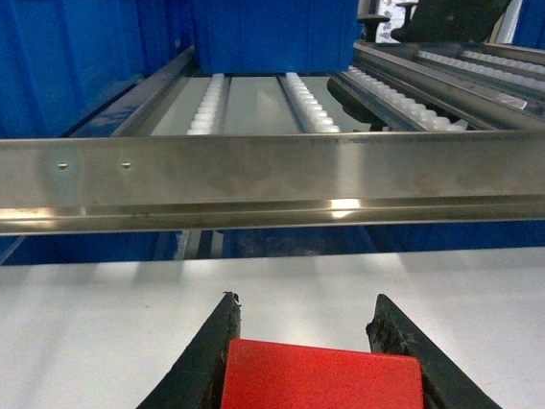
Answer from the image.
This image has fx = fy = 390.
Check whether the distance from the camera to the magnetic block at (320, 396) exceeds 3 cm.
=> yes
How far away does point (311, 31) sit from the point where this was shot?
=> approximately 79.5 cm
I'd like the distance from the camera to the white table at (70, 346).
=> approximately 36.9 cm
Identify the one closer to the camera: point (177, 160) or point (317, 130).
=> point (177, 160)
